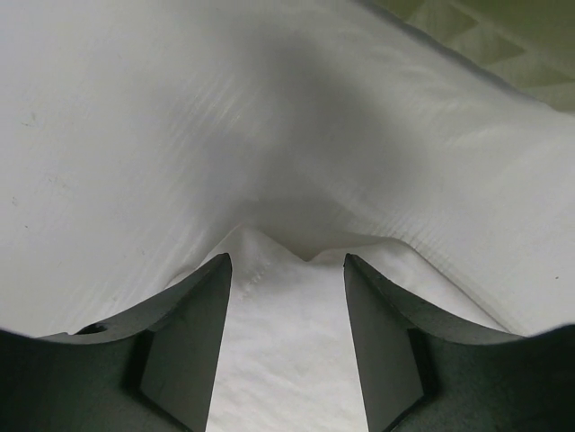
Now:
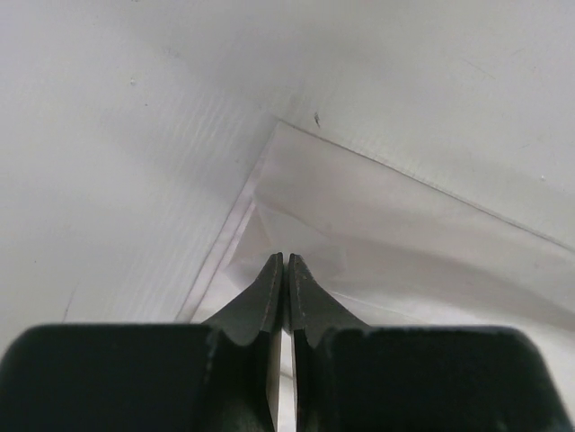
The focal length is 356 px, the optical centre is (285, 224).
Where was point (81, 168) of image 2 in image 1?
out of view
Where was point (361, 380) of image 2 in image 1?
on the gripper
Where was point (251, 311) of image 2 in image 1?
on the gripper
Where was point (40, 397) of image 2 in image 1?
on the gripper
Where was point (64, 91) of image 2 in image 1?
out of view
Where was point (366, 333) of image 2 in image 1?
on the gripper
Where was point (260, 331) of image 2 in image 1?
on the gripper
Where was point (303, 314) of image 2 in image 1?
on the gripper
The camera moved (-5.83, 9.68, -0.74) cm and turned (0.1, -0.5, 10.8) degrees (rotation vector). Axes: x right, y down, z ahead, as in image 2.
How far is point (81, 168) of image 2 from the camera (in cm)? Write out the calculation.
In image 1: out of view, so can't triangulate
Estimated depth: about 20.5 cm
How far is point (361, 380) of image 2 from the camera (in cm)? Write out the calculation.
In image 1: it moves with the camera, so can't triangulate
Estimated depth: about 3.1 cm
